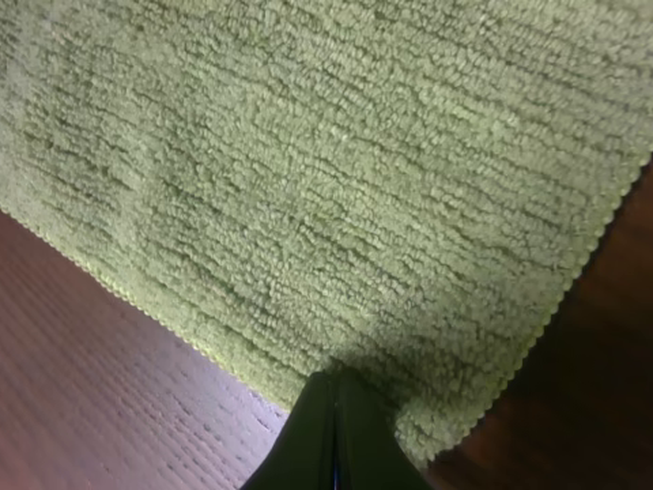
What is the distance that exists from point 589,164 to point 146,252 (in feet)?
0.334

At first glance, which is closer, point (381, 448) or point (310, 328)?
point (381, 448)

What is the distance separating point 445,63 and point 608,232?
0.043 meters

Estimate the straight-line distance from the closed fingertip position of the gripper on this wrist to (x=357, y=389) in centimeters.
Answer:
1.4

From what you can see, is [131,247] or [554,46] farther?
[131,247]

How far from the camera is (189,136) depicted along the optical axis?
4.22 inches

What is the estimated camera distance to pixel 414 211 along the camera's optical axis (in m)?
0.089

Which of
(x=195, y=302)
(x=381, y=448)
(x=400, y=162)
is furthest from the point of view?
(x=195, y=302)

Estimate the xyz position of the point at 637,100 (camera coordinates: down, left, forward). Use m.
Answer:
(-0.024, -0.052, 0.073)

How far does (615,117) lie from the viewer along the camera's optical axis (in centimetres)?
7.4

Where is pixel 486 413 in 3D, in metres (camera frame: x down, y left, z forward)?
(0.034, -0.032, 0.088)

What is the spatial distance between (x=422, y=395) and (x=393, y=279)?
0.97 inches

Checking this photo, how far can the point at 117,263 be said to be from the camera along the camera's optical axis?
118 millimetres

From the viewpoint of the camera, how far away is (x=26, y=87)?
125mm

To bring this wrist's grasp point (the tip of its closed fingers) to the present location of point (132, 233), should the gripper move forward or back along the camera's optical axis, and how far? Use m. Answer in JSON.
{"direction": "forward", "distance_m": 0.020}

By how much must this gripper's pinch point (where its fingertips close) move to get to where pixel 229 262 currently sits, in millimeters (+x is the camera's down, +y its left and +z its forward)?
(-30, 24, 11)

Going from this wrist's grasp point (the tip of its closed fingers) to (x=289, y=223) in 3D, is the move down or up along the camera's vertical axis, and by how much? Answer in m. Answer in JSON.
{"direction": "up", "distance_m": 0.039}

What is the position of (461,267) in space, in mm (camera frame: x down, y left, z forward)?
(4, -27, 87)

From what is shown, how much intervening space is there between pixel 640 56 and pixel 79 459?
17.3 cm

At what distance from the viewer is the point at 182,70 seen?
0.106 meters

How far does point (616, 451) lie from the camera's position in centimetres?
8.0

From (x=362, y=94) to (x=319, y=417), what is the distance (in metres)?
0.063

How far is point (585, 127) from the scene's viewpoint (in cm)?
7.6

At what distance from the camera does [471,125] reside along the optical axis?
0.083 m

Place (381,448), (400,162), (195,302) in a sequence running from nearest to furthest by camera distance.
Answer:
(381,448), (400,162), (195,302)

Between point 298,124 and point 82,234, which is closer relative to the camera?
point 298,124

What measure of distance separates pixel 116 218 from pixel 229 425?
6.1 cm
